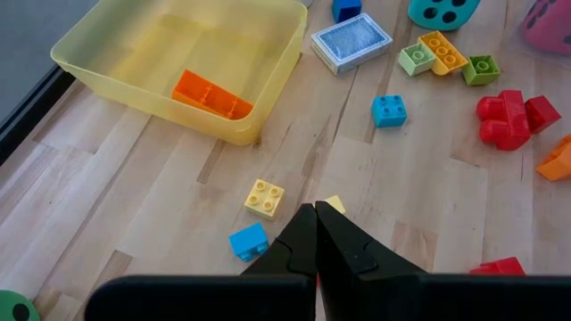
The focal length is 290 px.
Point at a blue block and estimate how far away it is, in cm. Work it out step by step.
Location: (248, 241)
Edge pixels: (234, 251), (265, 235)
Apparent size = sqrt((265 - 234)^2 + (251 - 235)^2) = 35 px
True size: about 3.1 cm
Distance from the camera = focal length * true size / apparent size = 290 * 3.1 / 35 = 25.7 cm
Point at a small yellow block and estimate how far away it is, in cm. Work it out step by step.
Location: (266, 194)
Edge pixels: (258, 214), (270, 183)
Apparent size = sqrt((270 - 258)^2 + (214 - 183)^2) = 33 px
True size: about 3.4 cm
Distance from the camera = focal length * true size / apparent size = 290 * 3.4 / 33 = 29.9 cm
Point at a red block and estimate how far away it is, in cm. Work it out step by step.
Location: (544, 115)
Edge pixels: (530, 100), (547, 126)
Apparent size = sqrt((547 - 530)^2 + (126 - 100)^2) = 31 px
True size: about 3.4 cm
Distance from the camera = focal length * true size / apparent size = 290 * 3.4 / 31 = 31.8 cm
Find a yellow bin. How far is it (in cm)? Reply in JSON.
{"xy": [128, 50], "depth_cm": 41.0}
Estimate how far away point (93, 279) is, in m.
0.283
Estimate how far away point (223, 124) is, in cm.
30.1
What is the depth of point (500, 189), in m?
0.313
